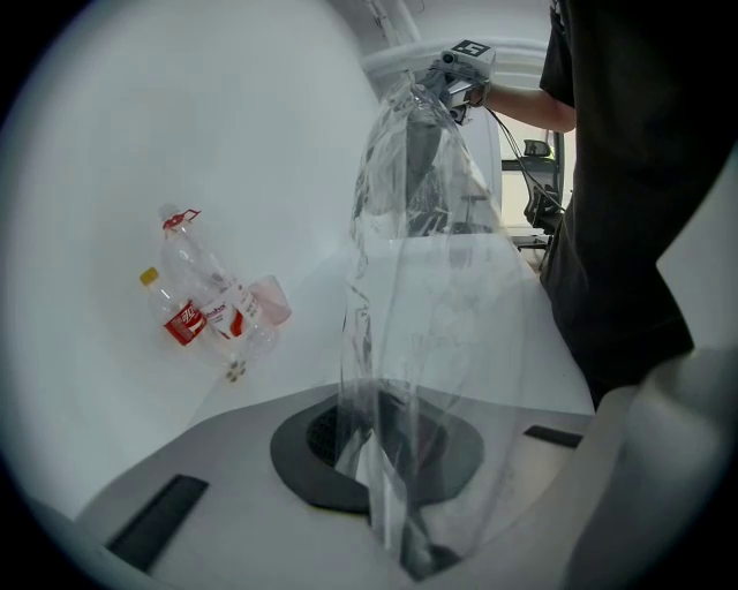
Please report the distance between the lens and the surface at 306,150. 454 mm
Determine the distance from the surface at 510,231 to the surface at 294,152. 2589 mm
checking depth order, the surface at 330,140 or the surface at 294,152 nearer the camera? the surface at 294,152
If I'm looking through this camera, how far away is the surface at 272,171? 358 mm
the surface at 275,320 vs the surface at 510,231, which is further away the surface at 510,231
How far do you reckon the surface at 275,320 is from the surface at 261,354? 82 mm
